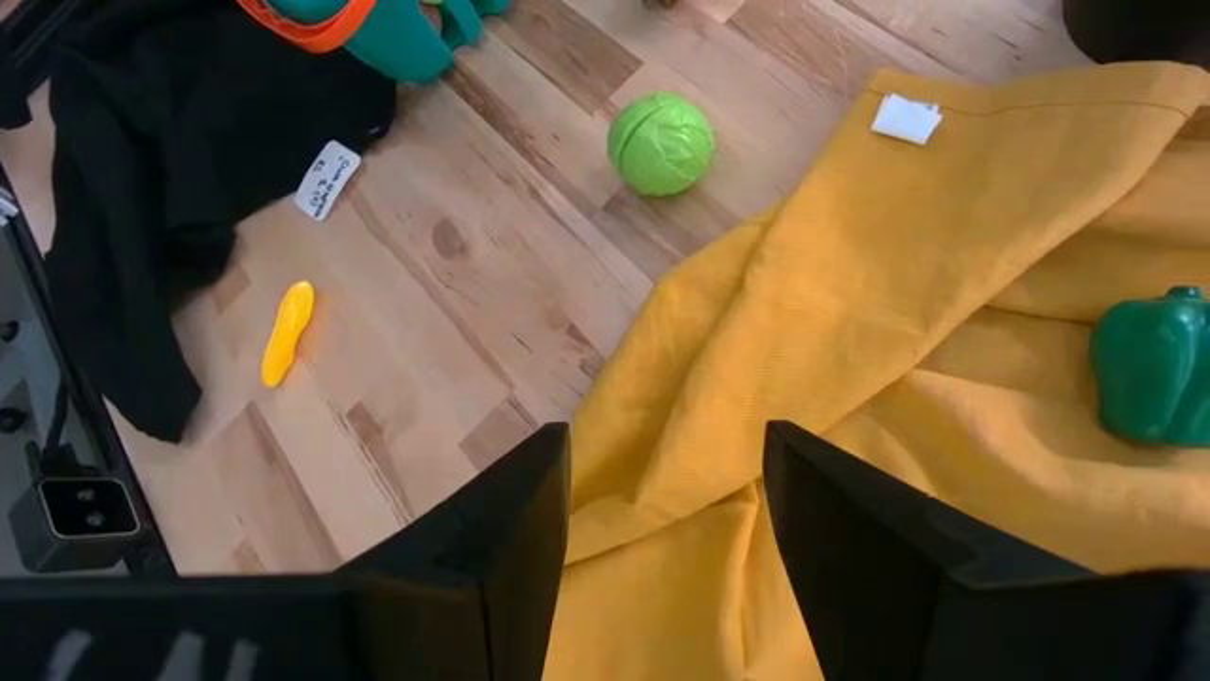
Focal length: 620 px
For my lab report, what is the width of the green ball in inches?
1.9 in

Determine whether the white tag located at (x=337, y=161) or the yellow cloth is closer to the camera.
The yellow cloth

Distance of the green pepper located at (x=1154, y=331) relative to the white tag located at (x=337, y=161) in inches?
17.0 in

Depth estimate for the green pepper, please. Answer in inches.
8.4 in

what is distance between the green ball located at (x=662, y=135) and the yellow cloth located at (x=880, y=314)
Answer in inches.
5.1 in

